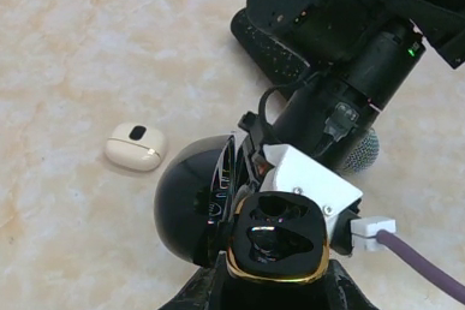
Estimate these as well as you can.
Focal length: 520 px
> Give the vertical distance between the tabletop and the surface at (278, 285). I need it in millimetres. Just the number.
296
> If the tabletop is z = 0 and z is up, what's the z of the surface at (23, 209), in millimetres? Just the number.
0
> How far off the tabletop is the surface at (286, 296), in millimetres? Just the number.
294
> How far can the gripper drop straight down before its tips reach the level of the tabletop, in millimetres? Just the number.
257
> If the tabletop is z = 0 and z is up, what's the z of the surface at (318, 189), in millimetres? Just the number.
164
